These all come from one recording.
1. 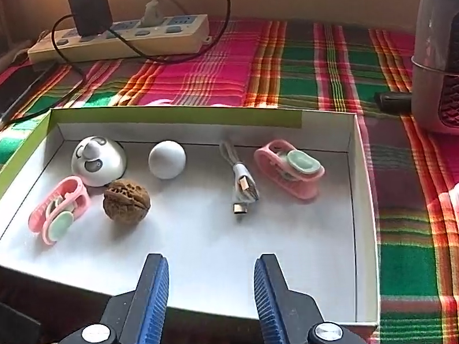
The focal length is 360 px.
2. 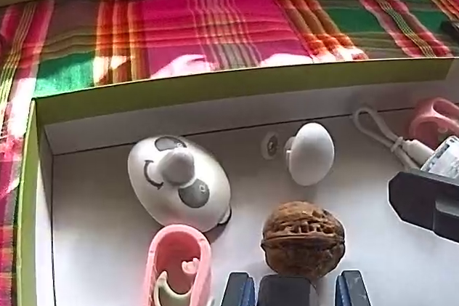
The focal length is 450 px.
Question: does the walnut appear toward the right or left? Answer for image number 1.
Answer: left

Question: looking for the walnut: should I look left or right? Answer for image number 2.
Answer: right

